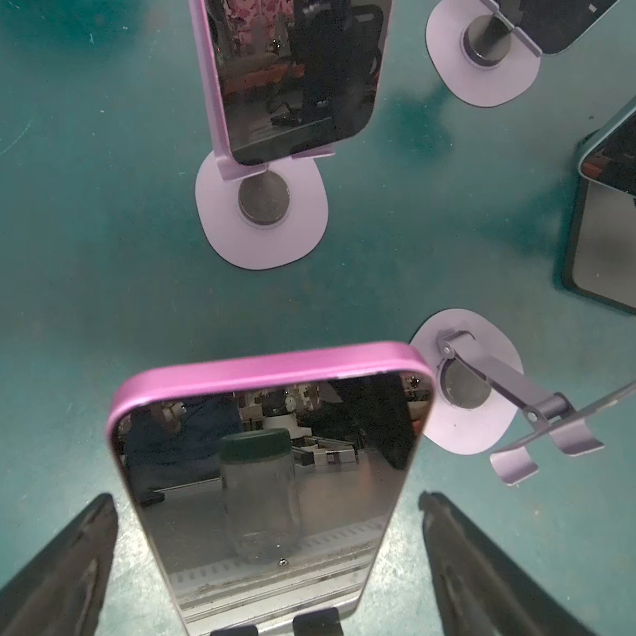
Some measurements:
Q1. by how far is the phone at pixel x=268, y=487 above or below the gripper axis in the wrist cam image
A1. up 0.4 inches

